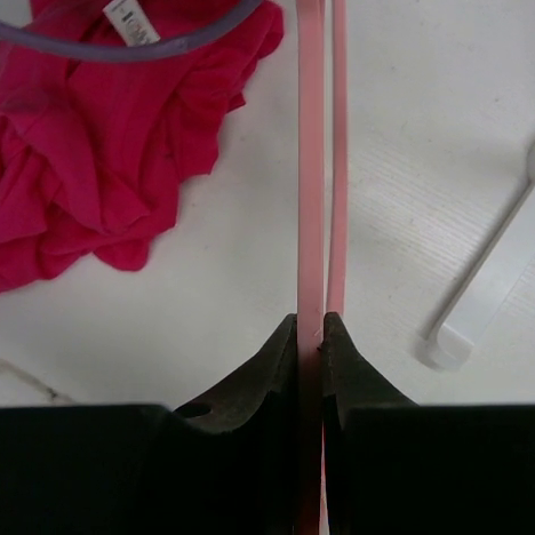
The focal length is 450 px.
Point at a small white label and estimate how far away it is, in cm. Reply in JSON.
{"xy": [124, 12], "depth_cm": 27.5}
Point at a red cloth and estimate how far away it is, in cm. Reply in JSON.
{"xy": [80, 152], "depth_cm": 27.6}
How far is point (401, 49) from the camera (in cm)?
35.7
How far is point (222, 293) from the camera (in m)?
0.346
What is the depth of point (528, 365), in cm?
35.5
